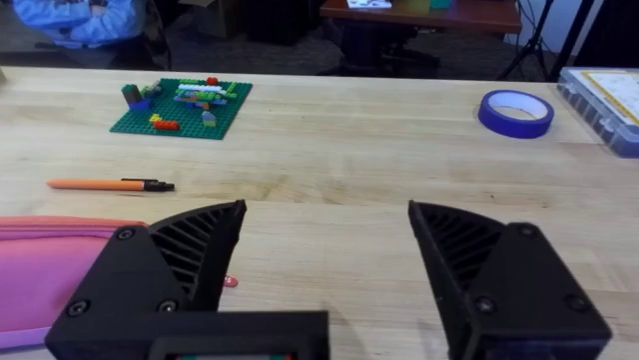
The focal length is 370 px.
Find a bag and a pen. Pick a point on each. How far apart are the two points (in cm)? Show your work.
Bag: pixel (50, 265), depth: about 24.3 cm
Pen: pixel (110, 184), depth: about 41.5 cm
Offset in the image plane: about 7.8 cm
Depth offset = 41.5 - 24.3 = 17.2 cm
Distance = sqrt(offset in the image plane^2 + depth offset^2) = sqrt(7.8^2 + 17.2^2) = 18.9 cm
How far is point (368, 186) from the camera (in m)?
0.424
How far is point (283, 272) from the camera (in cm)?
33.6
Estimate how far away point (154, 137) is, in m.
0.498
